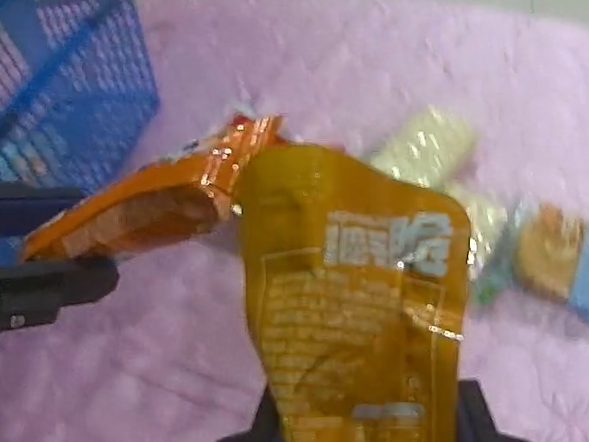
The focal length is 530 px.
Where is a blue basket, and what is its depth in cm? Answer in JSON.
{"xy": [52, 102], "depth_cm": 27.0}
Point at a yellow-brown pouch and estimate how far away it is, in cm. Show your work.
Pixel: (363, 327)
Endpoints: (264, 372), (460, 346)
Size in the image = √((460 − 264)² + (372 − 346)²) = 198 px
True size ≈ 4.0 cm
Distance from the camera = focal length × true size / size in the image = 530 × 4.0 / 198 = 10.7 cm
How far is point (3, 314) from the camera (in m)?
0.118
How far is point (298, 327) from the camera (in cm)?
9.7
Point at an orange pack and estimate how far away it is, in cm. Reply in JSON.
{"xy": [164, 206], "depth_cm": 13.0}
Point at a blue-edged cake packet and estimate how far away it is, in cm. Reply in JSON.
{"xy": [561, 258], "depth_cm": 28.3}
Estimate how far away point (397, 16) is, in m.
0.465
